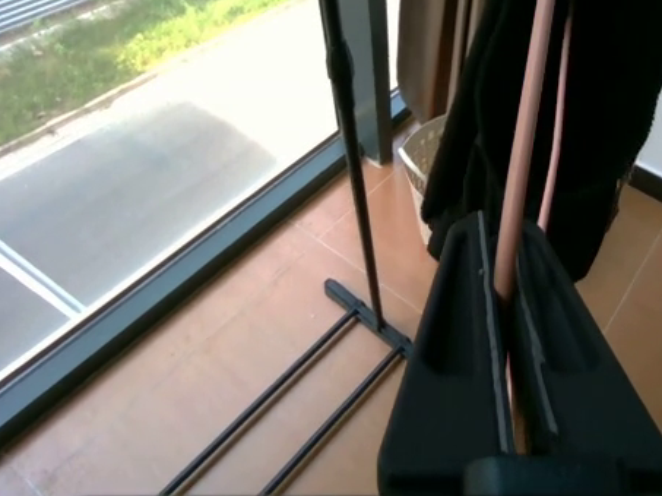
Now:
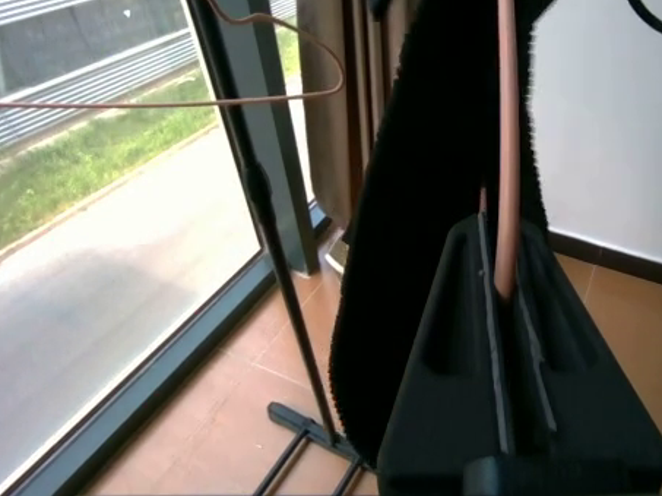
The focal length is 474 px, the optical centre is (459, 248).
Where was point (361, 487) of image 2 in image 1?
[397, 373]
